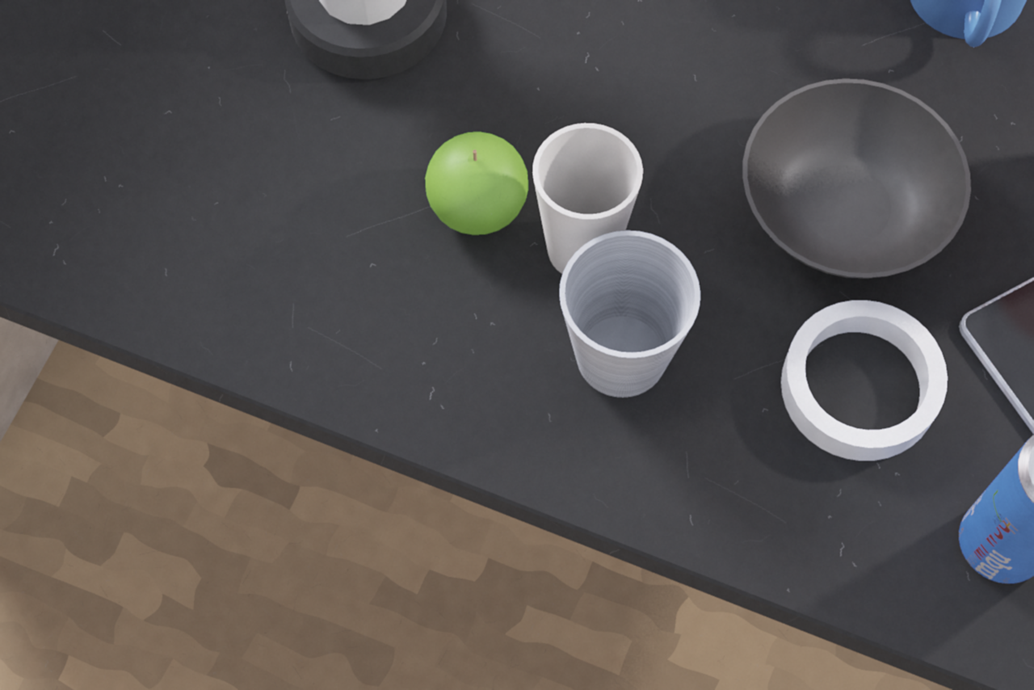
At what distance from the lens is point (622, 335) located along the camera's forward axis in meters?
0.997

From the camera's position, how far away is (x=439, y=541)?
5.712 ft

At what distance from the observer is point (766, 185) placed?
102.5 centimetres

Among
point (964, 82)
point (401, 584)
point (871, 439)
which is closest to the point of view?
point (871, 439)

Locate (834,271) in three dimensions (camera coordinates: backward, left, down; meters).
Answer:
(-0.971, -0.197, -0.046)

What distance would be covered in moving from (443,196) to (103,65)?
277 mm

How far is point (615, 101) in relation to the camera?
1071 mm

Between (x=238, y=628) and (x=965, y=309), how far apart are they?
97.2 cm

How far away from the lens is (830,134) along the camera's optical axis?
1045 mm

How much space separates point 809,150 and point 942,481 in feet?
0.780

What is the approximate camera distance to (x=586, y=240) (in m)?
0.952

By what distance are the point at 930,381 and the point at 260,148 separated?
464mm

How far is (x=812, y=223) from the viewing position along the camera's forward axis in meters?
1.028

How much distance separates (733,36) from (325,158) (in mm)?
295

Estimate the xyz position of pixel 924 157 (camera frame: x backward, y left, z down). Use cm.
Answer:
(-102.7, -26.7, -12.2)

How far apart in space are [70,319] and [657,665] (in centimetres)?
88.2

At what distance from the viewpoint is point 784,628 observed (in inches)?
66.90

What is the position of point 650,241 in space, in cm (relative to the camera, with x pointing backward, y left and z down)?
(-92.7, -7.9, -6.1)

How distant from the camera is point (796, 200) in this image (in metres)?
1.034

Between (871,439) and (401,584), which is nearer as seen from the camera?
(871,439)

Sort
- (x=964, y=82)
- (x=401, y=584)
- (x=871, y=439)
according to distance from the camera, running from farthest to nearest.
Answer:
(x=401, y=584) → (x=964, y=82) → (x=871, y=439)

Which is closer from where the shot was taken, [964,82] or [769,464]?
[769,464]

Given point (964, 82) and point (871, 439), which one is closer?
point (871, 439)
